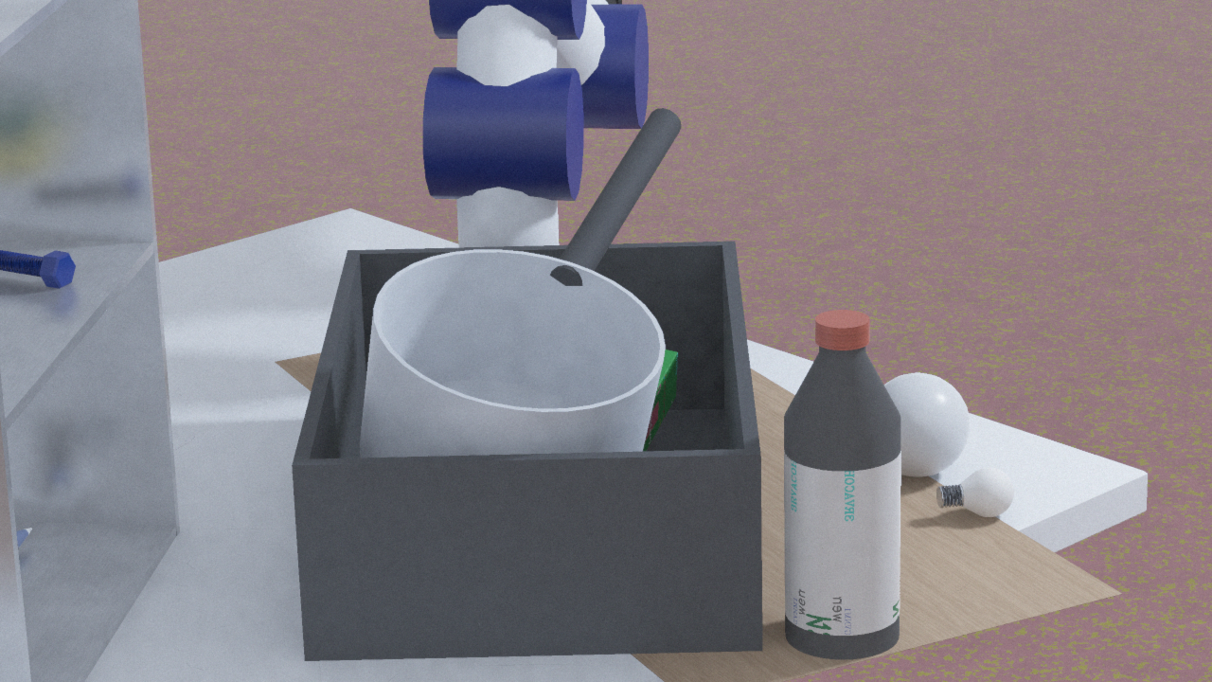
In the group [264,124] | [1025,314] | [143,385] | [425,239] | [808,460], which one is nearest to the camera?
[808,460]

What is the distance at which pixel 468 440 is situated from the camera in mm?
1714

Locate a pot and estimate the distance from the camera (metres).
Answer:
[520, 342], 1.870 metres

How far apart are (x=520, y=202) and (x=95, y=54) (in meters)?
0.37

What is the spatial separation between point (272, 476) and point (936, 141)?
3.90 meters

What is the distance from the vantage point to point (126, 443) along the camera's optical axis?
1.90 m

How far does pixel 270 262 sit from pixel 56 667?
0.74 meters

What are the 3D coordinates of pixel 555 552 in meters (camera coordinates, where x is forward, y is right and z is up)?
(1.717, -0.028, -0.119)

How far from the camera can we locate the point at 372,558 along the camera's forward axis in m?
1.72

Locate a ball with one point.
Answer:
(929,422)

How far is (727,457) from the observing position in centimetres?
169.7

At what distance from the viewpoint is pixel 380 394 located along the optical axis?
5.740 feet

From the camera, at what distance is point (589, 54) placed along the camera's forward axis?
7.149 ft

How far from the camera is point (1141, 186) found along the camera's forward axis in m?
5.49

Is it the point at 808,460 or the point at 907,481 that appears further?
the point at 907,481

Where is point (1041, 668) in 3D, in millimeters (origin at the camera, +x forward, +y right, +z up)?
(3678, 522, -392)

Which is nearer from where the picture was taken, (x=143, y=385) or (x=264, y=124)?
(x=143, y=385)

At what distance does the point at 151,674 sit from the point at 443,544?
18.2 cm

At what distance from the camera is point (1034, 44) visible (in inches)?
253.53
